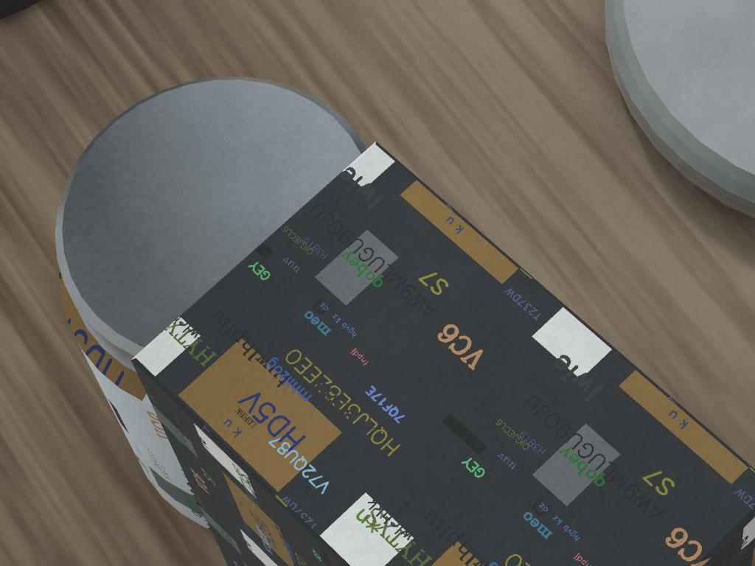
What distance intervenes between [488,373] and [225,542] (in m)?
0.108

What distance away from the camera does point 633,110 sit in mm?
628

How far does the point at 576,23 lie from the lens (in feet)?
2.140

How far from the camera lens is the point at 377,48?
0.655m

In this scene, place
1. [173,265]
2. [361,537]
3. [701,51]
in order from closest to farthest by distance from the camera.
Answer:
[361,537]
[173,265]
[701,51]

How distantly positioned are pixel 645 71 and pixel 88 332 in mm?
178

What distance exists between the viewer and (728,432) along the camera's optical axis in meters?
0.596

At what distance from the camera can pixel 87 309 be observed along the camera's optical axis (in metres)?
0.510

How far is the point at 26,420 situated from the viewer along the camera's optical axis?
61.6cm

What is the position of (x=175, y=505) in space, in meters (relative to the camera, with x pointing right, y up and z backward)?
(-0.050, -0.056, -0.593)

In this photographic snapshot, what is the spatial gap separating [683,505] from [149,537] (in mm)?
221

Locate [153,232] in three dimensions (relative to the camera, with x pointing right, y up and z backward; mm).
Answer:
(-49, 11, -516)

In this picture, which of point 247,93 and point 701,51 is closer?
point 247,93

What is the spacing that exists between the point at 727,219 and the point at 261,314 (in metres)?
0.221

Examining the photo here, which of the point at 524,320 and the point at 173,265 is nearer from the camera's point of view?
the point at 524,320

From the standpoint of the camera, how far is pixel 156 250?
1.687 feet

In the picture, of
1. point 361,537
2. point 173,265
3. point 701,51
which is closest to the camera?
point 361,537

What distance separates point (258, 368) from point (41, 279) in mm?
217

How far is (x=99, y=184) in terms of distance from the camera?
0.523 meters

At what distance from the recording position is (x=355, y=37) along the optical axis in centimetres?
65.7

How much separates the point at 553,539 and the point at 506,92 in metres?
0.255

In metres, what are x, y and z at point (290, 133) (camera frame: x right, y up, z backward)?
(-0.019, 0.033, -0.524)
